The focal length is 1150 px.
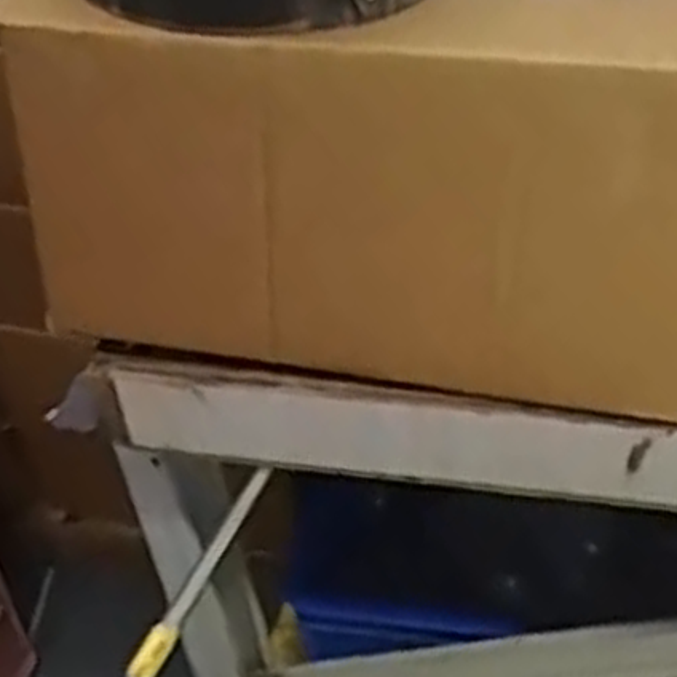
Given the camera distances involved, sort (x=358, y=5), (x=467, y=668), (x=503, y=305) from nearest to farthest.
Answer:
(x=358, y=5) → (x=503, y=305) → (x=467, y=668)

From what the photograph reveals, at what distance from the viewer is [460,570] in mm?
1132

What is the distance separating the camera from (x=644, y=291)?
56.3 cm

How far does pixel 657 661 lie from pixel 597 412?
1.148 ft

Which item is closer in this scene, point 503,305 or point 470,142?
point 470,142

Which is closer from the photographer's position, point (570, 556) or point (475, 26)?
point (475, 26)

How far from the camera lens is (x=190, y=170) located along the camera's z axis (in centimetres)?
61.7

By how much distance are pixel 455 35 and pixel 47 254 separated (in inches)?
10.35

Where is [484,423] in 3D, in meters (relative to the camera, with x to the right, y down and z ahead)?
(0.077, 0.044, 0.609)

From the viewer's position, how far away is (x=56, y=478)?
1531 mm

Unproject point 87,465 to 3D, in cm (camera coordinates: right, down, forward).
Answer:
(-33.2, 16.6, 154.5)

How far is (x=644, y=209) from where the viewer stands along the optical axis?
53.4cm

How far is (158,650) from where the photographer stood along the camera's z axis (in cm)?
60.4

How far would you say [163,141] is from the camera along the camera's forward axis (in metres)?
0.597

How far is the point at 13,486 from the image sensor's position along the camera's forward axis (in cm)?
151.3

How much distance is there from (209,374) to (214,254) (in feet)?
0.237

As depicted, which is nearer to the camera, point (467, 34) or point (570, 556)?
point (467, 34)

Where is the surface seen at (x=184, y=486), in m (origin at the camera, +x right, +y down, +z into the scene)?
(-0.105, 0.100, 0.799)

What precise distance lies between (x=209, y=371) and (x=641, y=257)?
0.242 meters

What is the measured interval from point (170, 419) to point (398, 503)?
0.478 m

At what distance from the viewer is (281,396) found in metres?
0.640

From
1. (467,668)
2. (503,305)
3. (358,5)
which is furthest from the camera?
(467,668)

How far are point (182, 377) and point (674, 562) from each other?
524 mm
